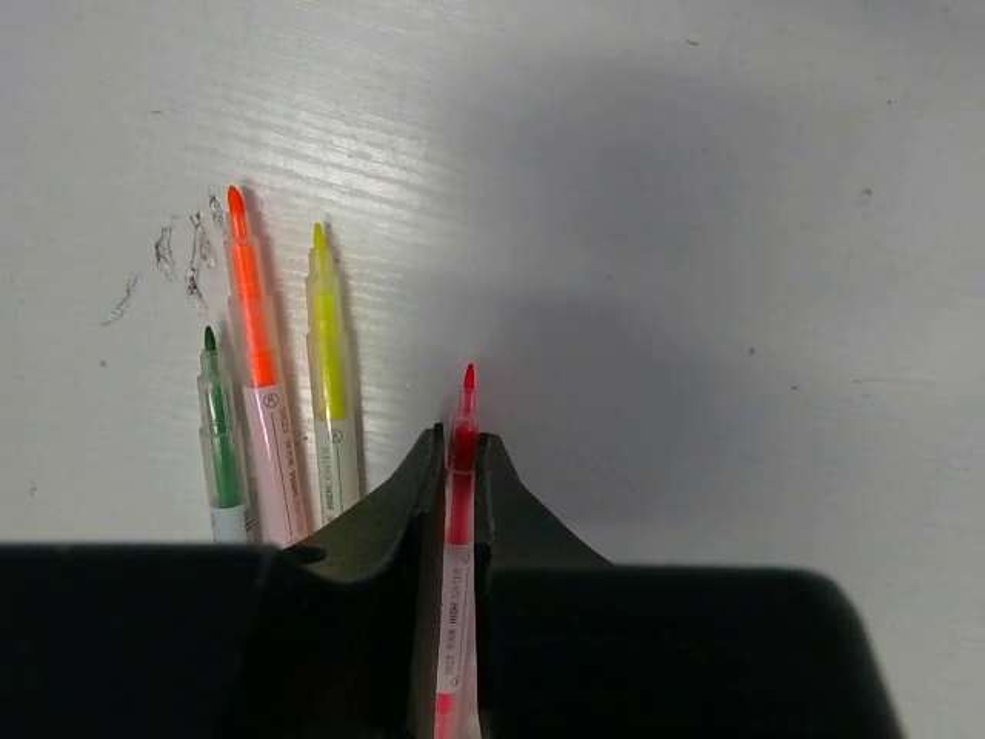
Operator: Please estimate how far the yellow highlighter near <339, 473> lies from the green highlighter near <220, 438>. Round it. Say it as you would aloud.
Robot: Three centimetres
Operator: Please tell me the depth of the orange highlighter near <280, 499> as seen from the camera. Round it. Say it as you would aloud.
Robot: Sixteen centimetres
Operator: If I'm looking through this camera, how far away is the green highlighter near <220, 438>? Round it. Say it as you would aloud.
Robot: Fifteen centimetres
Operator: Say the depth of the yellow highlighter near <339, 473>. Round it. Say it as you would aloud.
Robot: Sixteen centimetres
